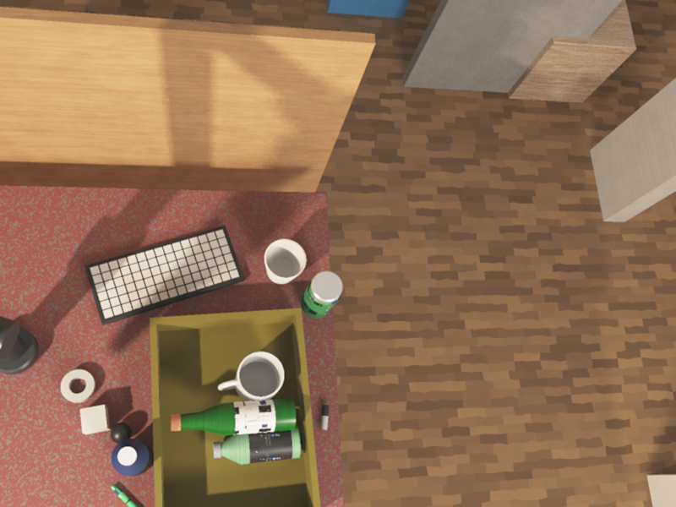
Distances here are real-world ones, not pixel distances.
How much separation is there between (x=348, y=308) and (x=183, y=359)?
3.681 feet

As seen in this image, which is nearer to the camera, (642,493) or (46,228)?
(46,228)

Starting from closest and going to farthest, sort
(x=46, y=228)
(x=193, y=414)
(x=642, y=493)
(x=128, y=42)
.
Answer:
(x=128, y=42) < (x=193, y=414) < (x=46, y=228) < (x=642, y=493)

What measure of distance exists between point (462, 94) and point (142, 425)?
6.634 feet

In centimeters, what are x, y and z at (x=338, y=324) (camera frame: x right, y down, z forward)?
(0.2, 25.5, 242.4)

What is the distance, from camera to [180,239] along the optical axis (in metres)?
1.45

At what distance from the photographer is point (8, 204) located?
1.42 m

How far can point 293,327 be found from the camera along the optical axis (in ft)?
4.67

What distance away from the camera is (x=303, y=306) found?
4.725ft

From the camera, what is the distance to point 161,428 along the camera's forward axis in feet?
4.38

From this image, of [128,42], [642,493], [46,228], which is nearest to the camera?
[128,42]

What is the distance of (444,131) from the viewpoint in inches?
108.85

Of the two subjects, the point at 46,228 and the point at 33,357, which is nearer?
the point at 33,357

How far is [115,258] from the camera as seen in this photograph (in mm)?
1412

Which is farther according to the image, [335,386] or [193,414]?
[335,386]

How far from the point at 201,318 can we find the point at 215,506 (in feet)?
1.19

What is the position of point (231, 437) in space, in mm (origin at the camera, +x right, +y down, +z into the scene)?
(-207, 356, 1315)

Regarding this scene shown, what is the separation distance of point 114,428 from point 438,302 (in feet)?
4.85

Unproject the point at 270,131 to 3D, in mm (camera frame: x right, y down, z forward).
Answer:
(-144, -261, 1454)

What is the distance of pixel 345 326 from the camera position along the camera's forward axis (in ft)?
7.96

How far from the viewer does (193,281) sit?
1428 mm

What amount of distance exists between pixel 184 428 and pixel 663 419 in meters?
2.01

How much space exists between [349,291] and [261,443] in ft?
3.95
